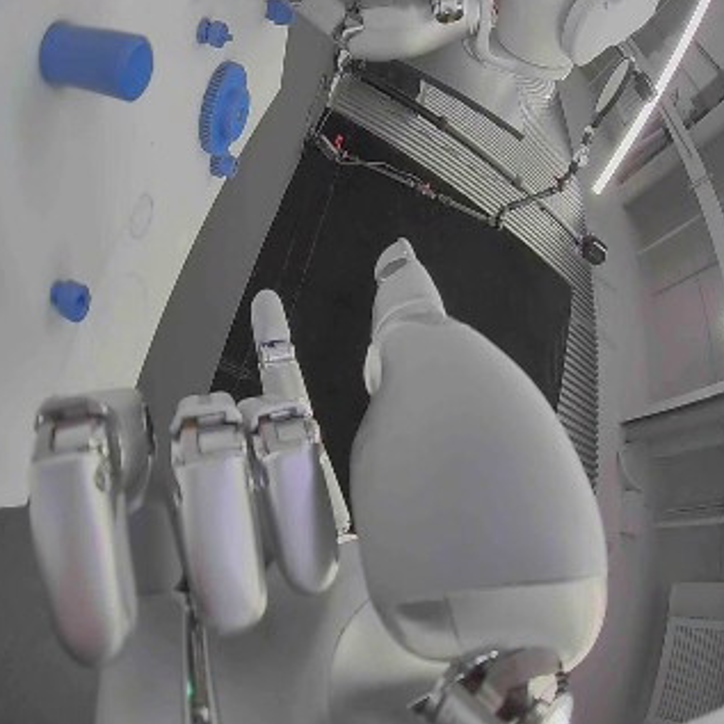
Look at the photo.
* **the surface at (220, 122) depth estimate:** 7 inches
* **farther from lens, the surface at (560, 352) or the surface at (122, 377):** the surface at (560, 352)
* **which farther the surface at (218, 302) or the surface at (87, 279):** the surface at (218, 302)
* **the surface at (295, 243) depth estimate:** 36 inches
* **camera-to-surface at (524, 288) distance:** 47 inches
